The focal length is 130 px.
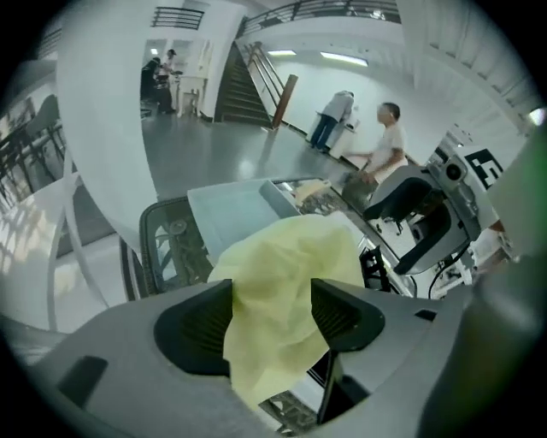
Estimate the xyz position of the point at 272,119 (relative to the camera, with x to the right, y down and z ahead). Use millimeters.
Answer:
(-26, -2254, 2605)

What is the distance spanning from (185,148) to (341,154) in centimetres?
297.9

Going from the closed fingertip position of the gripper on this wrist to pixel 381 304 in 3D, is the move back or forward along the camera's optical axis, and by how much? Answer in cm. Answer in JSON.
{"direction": "back", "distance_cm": 7.2}

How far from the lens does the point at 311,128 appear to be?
8.635 ft

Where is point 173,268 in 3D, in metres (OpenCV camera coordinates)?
(-0.158, 0.084, 0.167)

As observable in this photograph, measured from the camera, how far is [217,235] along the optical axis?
0.223 meters

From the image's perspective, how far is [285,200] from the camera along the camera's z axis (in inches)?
12.07

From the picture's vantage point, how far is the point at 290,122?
323.8 cm

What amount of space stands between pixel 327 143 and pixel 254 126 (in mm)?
1682

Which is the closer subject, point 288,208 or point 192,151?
point 288,208

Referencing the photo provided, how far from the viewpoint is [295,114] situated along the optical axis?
3.030 meters

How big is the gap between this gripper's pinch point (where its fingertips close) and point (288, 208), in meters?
0.206

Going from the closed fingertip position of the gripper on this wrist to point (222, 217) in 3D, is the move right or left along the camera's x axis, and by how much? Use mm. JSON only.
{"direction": "left", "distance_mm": 114}

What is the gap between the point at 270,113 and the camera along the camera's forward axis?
8.612ft

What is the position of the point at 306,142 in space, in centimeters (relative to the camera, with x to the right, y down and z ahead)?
(78.0, -173.0, 275.6)

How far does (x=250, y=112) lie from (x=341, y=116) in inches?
74.16

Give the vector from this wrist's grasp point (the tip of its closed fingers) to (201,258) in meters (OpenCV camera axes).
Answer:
(-0.128, 0.019, 0.083)

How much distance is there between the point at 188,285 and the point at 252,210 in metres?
0.201

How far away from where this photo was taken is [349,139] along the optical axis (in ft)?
7.537

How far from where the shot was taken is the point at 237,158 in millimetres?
1491

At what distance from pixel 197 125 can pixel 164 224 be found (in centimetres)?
248.7

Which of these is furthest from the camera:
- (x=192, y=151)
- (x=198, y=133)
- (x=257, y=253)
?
(x=198, y=133)

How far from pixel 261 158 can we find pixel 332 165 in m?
1.510

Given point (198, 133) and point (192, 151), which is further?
point (198, 133)

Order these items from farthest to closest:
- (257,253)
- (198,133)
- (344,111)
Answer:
(344,111), (198,133), (257,253)

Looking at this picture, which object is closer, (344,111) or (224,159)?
(224,159)

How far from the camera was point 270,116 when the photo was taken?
2634 mm
